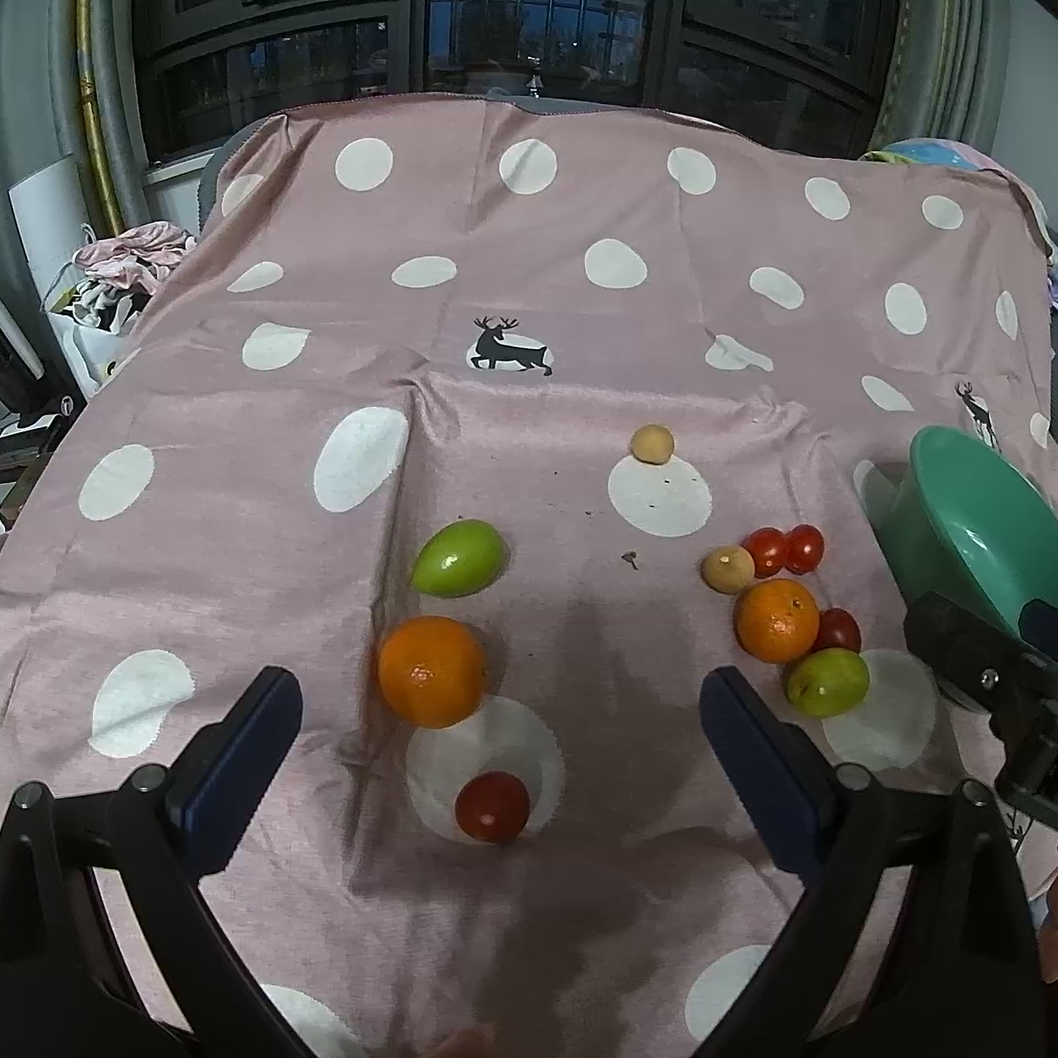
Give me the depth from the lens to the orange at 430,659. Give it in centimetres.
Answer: 18.0 centimetres.
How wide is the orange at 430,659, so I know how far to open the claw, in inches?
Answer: 1.6 inches.
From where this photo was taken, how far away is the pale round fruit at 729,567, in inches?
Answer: 9.4 inches.
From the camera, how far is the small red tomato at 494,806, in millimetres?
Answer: 161 millimetres.
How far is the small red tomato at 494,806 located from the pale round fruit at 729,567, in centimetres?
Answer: 16.3 centimetres.
